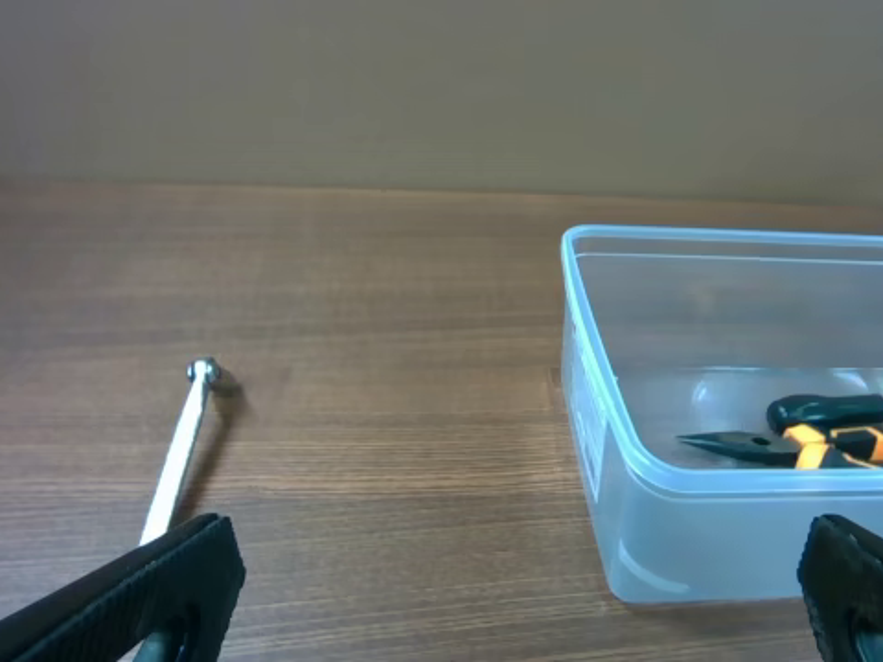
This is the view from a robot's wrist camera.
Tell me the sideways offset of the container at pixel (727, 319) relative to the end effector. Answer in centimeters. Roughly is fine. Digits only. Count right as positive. 13
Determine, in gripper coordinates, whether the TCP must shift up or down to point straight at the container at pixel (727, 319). down
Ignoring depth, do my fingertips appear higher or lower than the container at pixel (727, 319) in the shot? lower
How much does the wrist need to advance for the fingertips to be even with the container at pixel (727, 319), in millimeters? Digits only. 267
